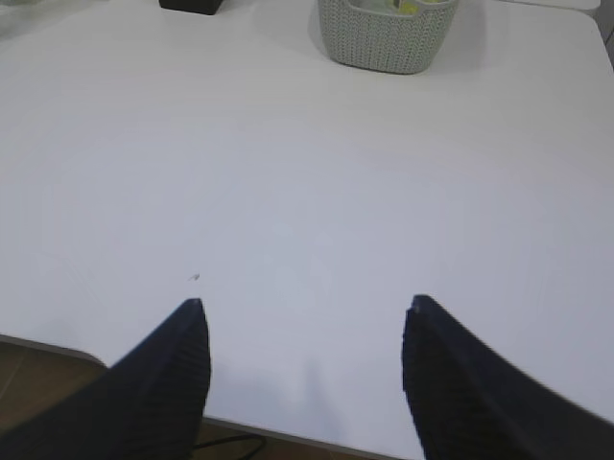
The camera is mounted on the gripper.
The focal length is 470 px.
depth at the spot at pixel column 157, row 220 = 40.0cm
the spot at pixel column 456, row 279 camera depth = 37.3cm
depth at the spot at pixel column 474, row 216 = 41.2cm
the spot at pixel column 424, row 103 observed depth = 50.6cm
